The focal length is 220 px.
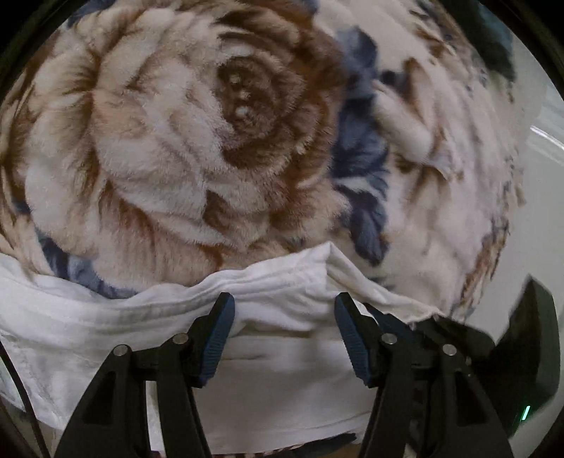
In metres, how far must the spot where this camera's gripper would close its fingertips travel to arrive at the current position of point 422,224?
0.119

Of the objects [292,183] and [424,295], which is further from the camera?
[424,295]

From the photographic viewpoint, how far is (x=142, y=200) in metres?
0.077

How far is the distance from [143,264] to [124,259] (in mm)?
10

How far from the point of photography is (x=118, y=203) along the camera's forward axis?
0.242ft

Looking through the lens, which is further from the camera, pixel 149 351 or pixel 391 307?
pixel 391 307

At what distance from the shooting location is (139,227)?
0.081 m

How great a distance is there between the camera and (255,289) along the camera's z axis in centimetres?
10.7

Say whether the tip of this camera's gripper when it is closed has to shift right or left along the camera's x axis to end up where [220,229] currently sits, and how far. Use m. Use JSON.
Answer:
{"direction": "left", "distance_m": 0.027}

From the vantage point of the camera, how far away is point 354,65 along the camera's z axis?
85 millimetres

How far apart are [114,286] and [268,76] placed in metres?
0.126

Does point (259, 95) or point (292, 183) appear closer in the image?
point (259, 95)

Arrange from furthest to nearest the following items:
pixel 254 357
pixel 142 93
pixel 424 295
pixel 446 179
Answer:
pixel 424 295
pixel 446 179
pixel 254 357
pixel 142 93

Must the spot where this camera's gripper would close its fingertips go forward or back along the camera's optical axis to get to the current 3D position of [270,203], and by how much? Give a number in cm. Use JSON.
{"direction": "back", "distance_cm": 3.1}

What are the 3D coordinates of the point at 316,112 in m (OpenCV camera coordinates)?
(0.017, -0.063, 0.090)

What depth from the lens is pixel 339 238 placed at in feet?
0.384

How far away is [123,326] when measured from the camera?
0.088 m

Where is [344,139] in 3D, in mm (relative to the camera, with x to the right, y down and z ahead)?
(32, -53, 99)

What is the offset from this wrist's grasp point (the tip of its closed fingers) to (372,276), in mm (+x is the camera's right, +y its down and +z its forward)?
(63, -11, 8)

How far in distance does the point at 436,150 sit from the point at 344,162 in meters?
0.096

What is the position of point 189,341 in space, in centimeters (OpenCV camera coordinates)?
(-3.6, 3.9, 7.3)

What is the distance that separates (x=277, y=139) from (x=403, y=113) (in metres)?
0.088

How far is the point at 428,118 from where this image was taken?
0.368 feet

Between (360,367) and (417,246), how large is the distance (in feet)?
0.381

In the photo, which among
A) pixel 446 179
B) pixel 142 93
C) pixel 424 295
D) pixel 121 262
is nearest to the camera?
pixel 142 93

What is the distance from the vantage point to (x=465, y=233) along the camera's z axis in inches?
7.19

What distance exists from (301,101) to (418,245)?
0.133 m
